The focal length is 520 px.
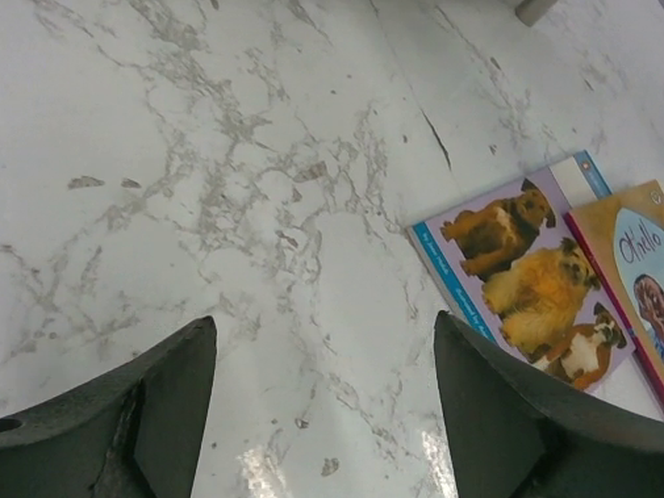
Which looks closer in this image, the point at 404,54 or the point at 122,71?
the point at 122,71

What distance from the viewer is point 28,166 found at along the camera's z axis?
9.58 inches

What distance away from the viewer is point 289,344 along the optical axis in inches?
10.49

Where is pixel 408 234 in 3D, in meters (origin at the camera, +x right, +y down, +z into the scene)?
(0.049, -0.009, 0.332)

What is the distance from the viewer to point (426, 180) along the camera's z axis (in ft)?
1.179

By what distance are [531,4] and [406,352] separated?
1.253 ft

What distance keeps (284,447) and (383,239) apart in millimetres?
139

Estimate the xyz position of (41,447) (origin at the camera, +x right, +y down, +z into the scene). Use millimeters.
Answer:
(-35, 24, 60)

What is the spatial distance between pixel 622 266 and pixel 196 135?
1.087 ft

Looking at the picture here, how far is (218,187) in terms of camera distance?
0.935 ft

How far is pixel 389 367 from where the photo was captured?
28.7 centimetres

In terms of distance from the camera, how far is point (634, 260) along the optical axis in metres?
0.409

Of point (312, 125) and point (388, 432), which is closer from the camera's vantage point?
point (388, 432)

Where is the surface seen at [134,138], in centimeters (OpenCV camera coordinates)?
(-10.5, -5.9, 27.4)

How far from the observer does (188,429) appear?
0.388 ft

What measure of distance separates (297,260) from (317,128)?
9.7 cm

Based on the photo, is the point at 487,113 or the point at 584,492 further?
the point at 487,113

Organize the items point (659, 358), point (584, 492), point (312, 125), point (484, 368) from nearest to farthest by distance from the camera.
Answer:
point (584, 492) → point (484, 368) → point (312, 125) → point (659, 358)

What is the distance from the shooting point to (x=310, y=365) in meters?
0.267

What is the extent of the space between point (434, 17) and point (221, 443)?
0.381 m

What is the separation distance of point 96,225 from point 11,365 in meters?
0.073

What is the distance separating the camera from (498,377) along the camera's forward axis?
0.096m

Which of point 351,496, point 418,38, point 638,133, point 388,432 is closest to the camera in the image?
point 351,496
